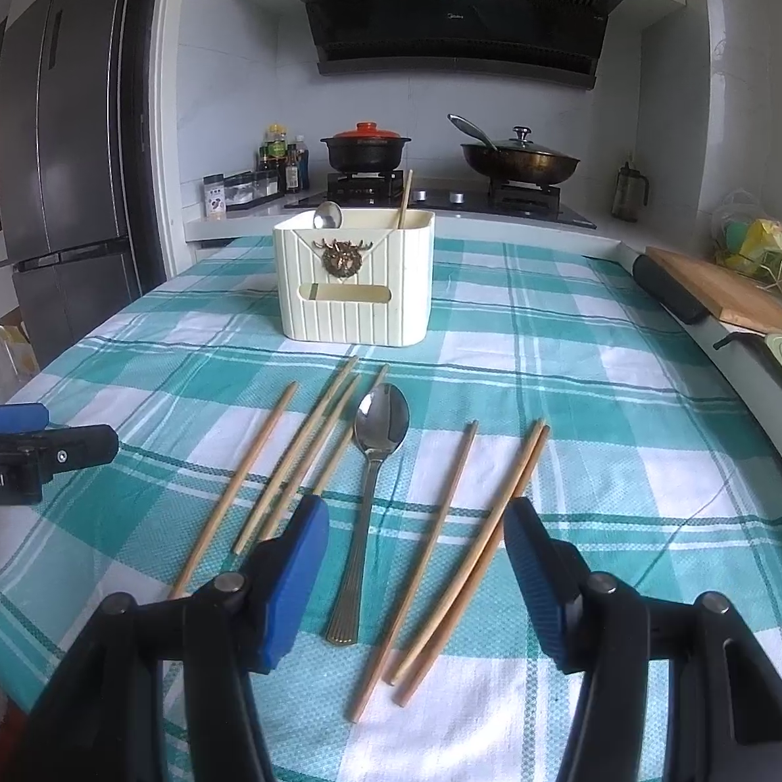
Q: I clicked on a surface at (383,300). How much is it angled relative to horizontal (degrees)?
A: 88
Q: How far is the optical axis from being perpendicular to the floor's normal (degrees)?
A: 35
